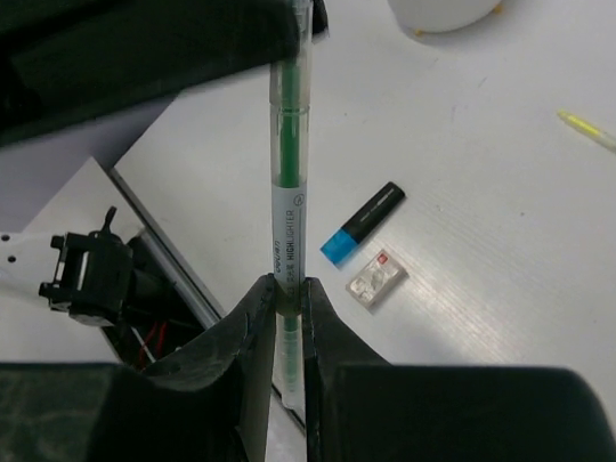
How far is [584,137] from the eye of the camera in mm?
419

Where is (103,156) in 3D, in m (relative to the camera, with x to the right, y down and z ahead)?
(-0.329, -0.119, 0.715)

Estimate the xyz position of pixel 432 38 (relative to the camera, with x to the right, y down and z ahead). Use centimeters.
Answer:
(14.9, -22.9, 53.0)

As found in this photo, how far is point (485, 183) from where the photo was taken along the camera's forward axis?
442mm

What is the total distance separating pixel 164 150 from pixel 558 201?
0.506m

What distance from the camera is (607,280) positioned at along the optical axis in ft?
1.214

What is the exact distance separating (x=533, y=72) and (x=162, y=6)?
1.552ft

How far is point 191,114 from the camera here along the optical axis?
2.140 ft

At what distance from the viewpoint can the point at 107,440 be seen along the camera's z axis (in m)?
0.036

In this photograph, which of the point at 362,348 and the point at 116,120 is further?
the point at 116,120

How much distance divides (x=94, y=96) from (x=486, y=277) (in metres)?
0.381

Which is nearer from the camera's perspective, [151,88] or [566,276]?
[151,88]

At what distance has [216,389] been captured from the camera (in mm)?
60

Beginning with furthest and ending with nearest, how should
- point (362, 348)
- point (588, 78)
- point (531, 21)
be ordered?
point (531, 21), point (588, 78), point (362, 348)

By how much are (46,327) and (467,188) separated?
572 mm

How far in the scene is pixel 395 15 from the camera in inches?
22.30

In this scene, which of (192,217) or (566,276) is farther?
(192,217)

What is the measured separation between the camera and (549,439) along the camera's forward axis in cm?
3.0

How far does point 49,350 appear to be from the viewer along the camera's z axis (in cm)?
59.2

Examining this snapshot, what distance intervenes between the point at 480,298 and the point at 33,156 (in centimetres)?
62.9

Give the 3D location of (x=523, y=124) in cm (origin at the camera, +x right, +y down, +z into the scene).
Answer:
(21.6, -10.7, 44.8)

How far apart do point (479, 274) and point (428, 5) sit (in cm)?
29.0

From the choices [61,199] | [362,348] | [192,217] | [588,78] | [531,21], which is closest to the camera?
[362,348]
